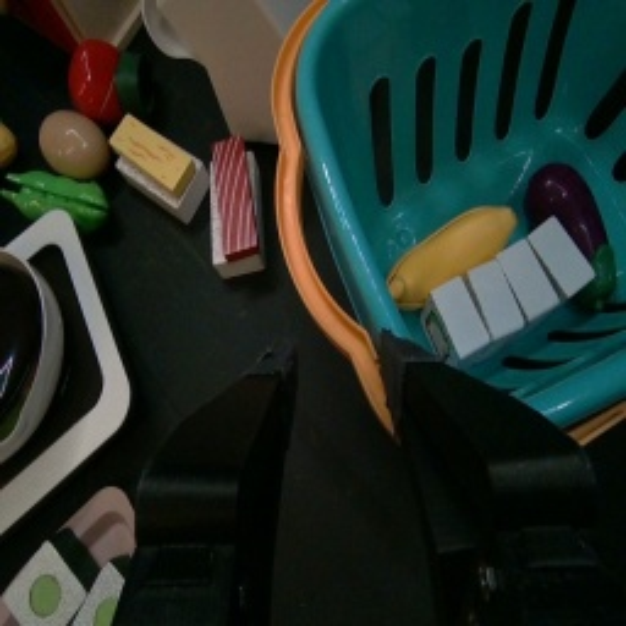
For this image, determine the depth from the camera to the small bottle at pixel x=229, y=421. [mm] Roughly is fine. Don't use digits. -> Not visible
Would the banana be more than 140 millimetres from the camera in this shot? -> Yes
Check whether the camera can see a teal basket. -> Yes
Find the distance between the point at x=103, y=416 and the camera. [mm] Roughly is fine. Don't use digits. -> Two hundred sixty-eight millimetres
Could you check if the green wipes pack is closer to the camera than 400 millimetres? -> Not visible
